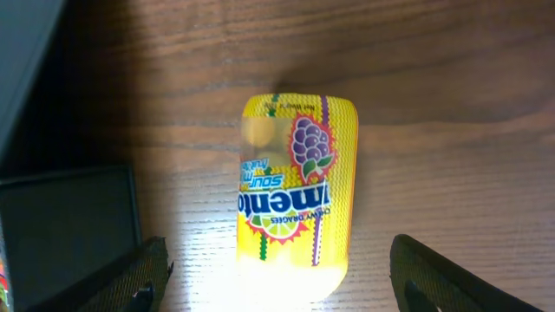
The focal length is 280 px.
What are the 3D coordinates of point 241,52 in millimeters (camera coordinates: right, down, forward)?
(-20, -63, 172)

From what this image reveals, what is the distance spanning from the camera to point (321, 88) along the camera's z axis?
0.17m

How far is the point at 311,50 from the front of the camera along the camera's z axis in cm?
16.6

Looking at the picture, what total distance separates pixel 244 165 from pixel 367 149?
0.255ft

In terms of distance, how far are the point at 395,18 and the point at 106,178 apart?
189 mm

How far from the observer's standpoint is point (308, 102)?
0.387 feet

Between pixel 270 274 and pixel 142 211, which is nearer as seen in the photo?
pixel 270 274

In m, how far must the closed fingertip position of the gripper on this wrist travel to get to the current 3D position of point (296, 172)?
0.04

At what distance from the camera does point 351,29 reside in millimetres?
161

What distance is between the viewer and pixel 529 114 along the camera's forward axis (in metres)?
0.15

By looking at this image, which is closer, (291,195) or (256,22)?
(291,195)

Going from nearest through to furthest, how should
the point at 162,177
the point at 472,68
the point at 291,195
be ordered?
the point at 291,195 → the point at 472,68 → the point at 162,177

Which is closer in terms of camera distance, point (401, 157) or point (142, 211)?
point (401, 157)

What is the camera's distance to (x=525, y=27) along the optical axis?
0.15 m

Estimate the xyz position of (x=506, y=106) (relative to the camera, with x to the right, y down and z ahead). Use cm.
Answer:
(12.6, -2.7, 15.2)

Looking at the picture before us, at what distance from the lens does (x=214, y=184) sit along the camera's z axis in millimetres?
181

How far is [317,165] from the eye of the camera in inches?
4.56

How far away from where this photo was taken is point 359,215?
6.64 inches

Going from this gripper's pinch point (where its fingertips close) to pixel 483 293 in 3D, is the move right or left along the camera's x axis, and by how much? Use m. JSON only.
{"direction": "right", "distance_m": 0.043}

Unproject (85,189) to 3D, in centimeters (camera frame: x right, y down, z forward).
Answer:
(-10.0, 1.8, 14.8)

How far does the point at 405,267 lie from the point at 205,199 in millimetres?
130

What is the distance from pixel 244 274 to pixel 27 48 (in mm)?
149

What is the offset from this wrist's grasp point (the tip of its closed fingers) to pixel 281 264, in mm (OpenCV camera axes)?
(3, 12, 25)

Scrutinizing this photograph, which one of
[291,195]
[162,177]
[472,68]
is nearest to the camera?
[291,195]

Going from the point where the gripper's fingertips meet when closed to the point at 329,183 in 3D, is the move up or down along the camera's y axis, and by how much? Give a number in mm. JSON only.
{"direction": "up", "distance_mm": 23}

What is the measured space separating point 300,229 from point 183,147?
0.10m

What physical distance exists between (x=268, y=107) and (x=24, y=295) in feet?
0.41
